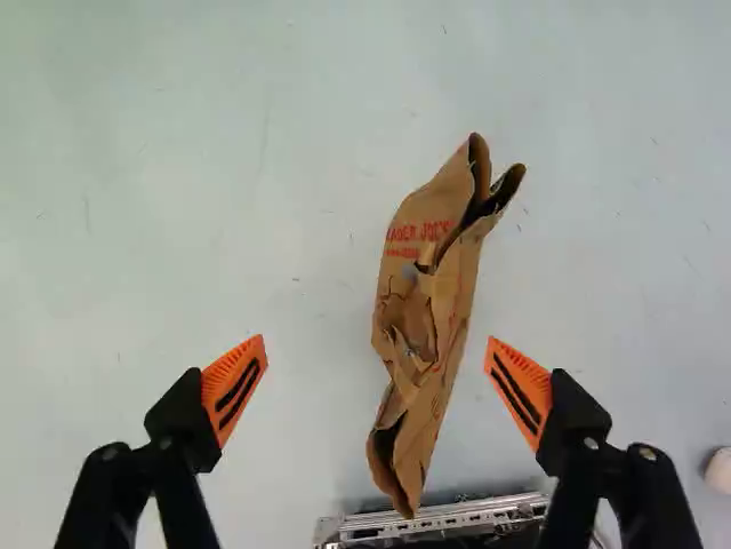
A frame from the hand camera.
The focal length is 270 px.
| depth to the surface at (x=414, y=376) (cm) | 27.5 |
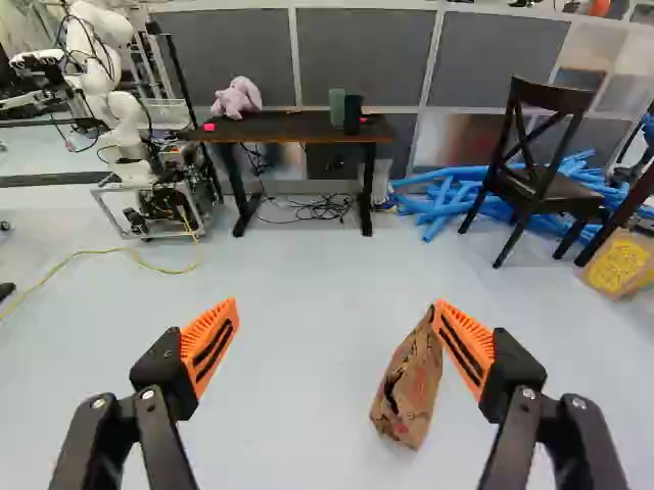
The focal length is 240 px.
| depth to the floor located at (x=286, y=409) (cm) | 90.7 |
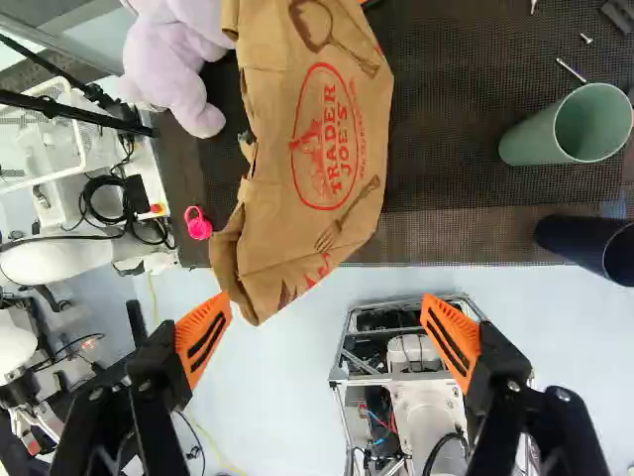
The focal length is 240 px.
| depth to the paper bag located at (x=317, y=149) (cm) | 32.4 |
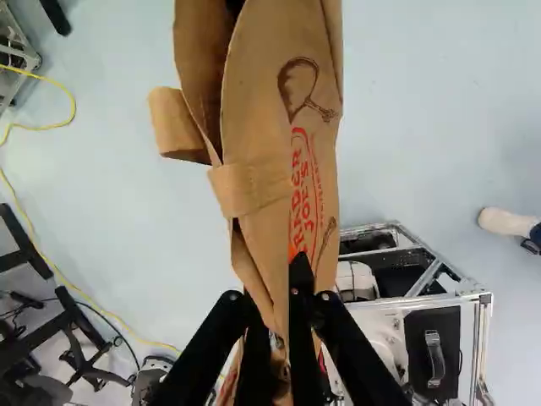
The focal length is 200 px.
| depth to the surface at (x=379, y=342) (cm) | 45.2 |
